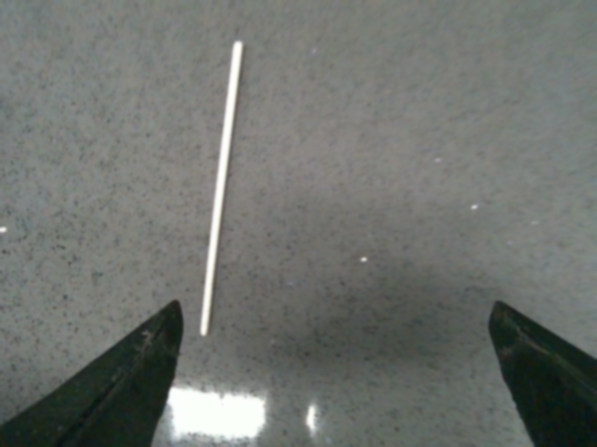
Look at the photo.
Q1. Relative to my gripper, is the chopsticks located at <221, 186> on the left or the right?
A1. left

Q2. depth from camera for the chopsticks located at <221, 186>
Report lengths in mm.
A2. 267

